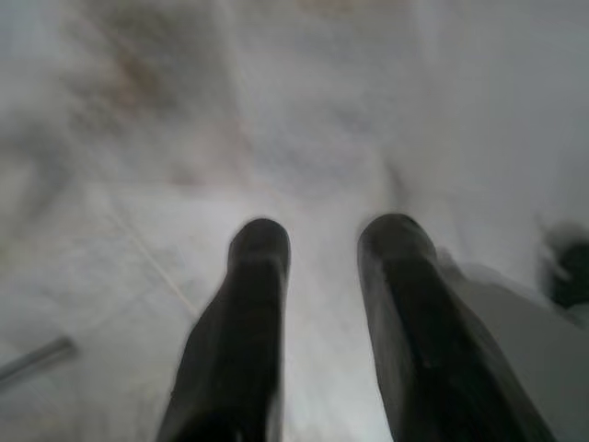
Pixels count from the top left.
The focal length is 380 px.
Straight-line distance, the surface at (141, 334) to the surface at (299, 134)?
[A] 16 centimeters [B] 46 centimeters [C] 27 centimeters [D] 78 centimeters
B
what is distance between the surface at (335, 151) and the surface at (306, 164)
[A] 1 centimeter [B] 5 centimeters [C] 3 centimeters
B
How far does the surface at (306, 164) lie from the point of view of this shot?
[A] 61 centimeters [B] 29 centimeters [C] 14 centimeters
A
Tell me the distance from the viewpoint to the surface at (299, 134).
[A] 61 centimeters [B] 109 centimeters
A
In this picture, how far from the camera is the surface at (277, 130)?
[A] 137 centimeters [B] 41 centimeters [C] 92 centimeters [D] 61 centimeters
D
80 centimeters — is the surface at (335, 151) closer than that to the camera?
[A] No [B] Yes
B
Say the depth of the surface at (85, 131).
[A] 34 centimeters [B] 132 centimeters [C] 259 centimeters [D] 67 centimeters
D
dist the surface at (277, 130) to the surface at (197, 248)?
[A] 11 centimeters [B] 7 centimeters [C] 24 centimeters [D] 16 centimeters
C
